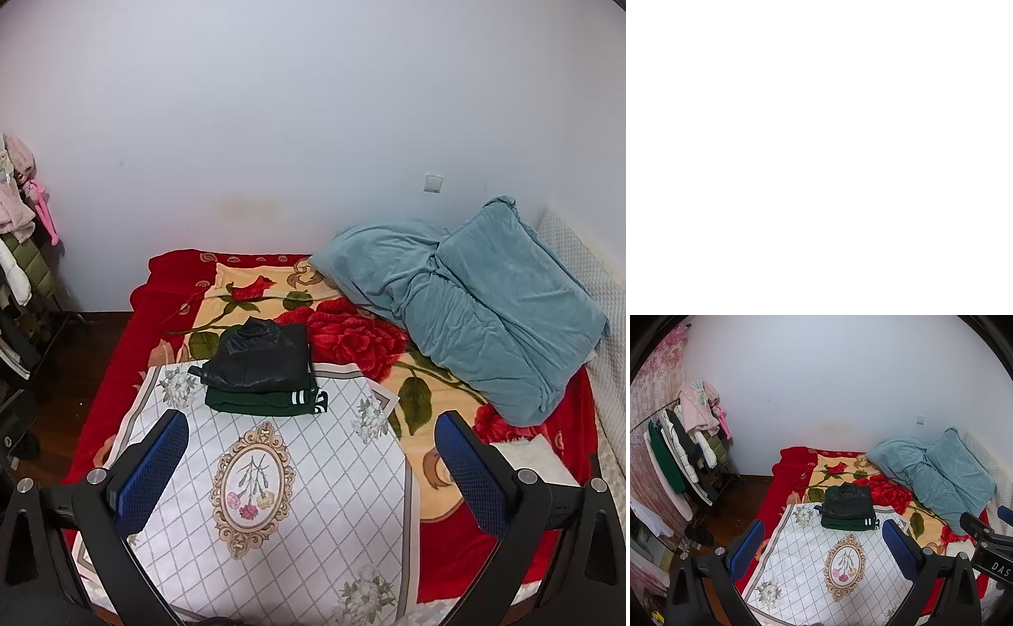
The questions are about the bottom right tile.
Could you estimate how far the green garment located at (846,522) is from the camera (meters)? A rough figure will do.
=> 0.81 meters.
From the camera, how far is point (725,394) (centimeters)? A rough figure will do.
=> 122 centimeters.
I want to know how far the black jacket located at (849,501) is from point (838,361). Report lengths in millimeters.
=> 1101 millimeters.
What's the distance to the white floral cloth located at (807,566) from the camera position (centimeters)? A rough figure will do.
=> 67 centimeters.
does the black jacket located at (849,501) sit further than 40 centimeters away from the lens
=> Yep.
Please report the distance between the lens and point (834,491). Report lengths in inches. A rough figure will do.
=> 37 inches.
